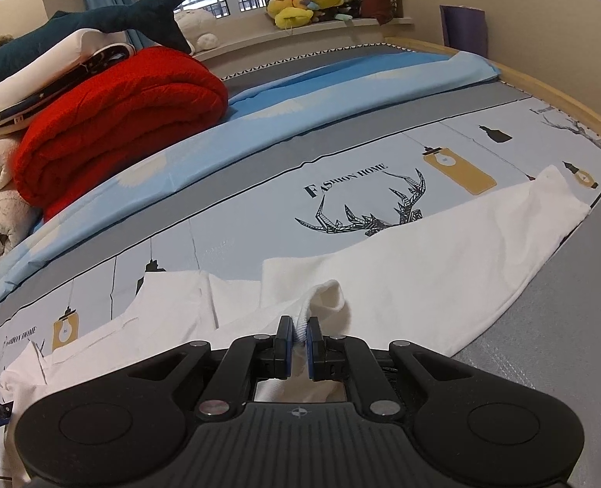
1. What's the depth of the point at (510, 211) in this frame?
29.4 cm.
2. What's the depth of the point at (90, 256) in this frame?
39.6 cm.
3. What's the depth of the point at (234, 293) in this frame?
29.3 cm.
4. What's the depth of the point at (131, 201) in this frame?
45.5 cm.
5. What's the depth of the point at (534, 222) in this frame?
27.5 cm.
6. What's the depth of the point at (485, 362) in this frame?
19.0 cm.
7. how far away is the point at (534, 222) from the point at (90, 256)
65.9 cm.
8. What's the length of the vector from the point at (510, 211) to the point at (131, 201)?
59.0 cm.
